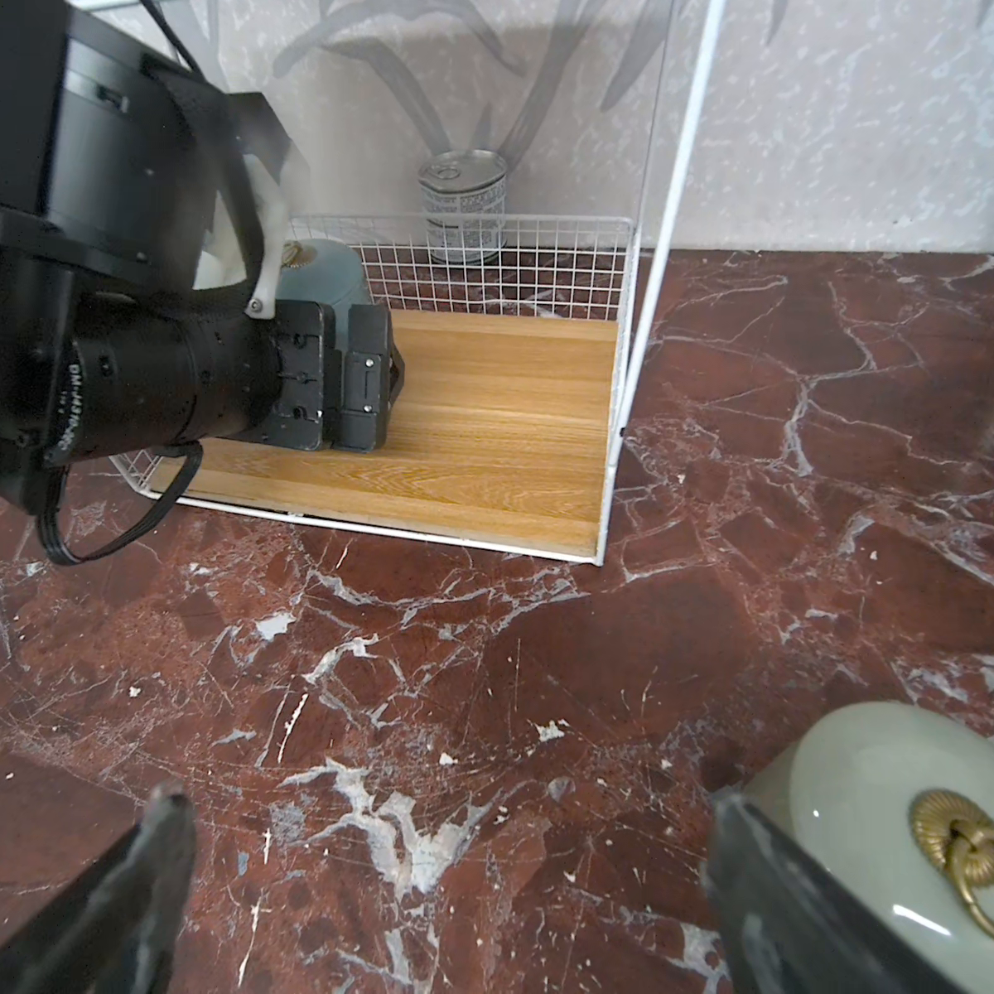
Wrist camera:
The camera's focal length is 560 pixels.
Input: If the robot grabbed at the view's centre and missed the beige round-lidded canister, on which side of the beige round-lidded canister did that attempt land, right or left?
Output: Left.
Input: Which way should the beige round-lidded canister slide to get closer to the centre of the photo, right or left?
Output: Left.
